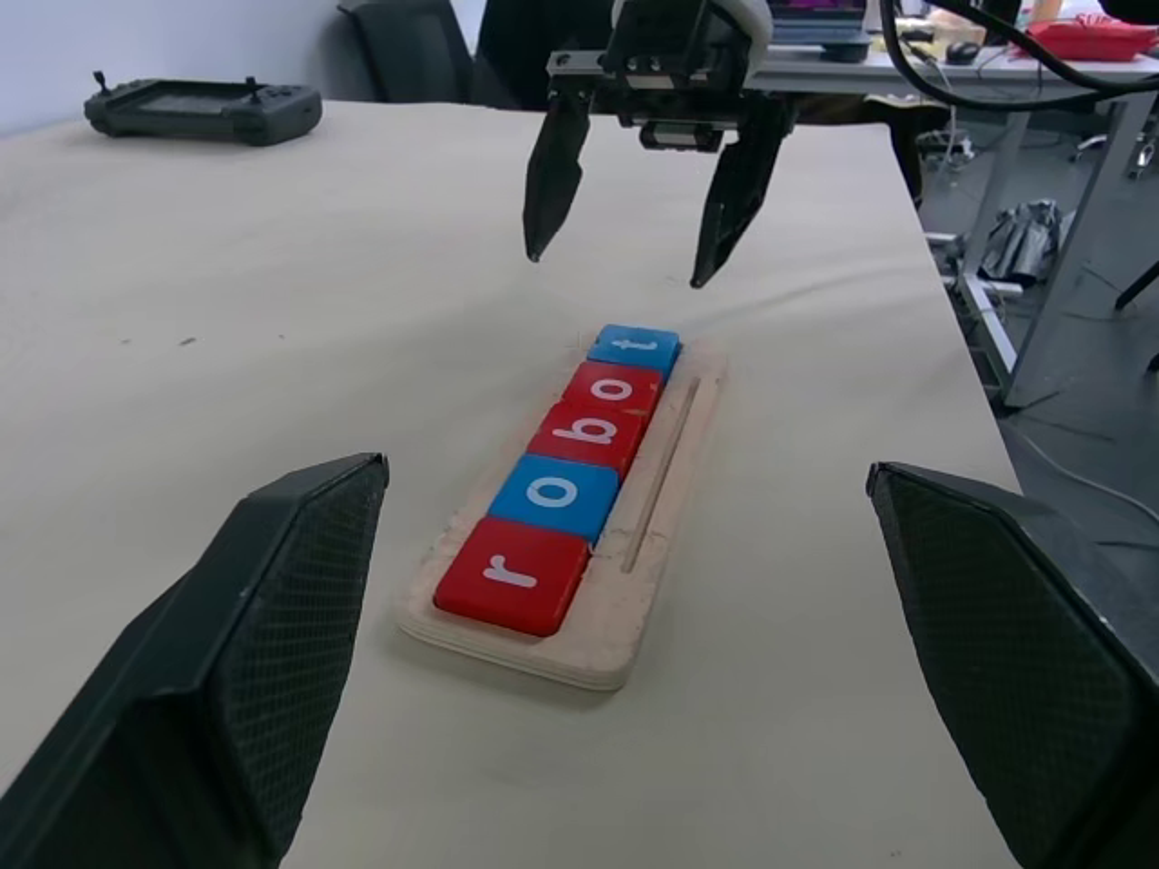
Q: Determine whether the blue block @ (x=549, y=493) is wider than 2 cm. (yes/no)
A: Yes
